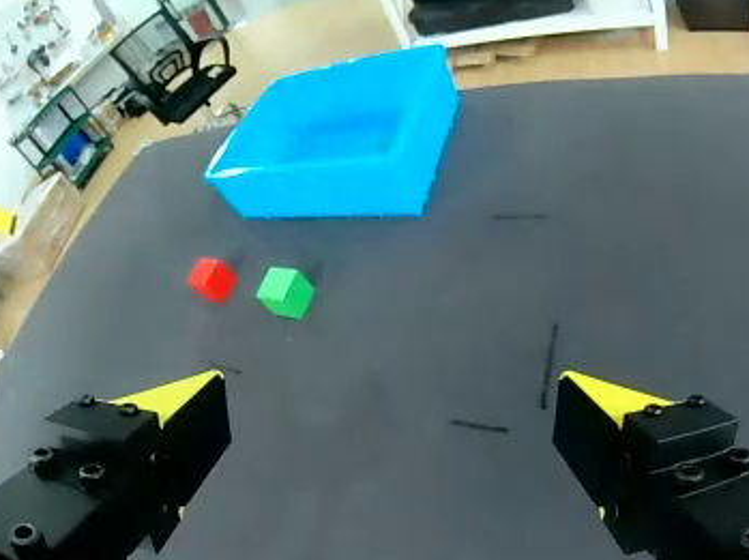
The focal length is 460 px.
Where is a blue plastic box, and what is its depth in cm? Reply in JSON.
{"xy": [342, 140], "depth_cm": 50.4}
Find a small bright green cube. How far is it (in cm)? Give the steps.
Position in the image: (286, 290)
Opposite edges: (264, 281), (310, 304)
Size in pixels = sqrt((310 - 264)^2 + (304 - 281)^2) = 51 px
Actual size ≈ 4.2 cm
Depth = focal length * actual size / size in pixels = 460 * 4.2 / 51 = 37.9 cm
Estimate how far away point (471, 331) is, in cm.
29.8
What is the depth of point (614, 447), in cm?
7.6
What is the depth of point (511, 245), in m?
0.33
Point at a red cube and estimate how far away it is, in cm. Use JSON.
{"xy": [213, 280], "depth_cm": 40.2}
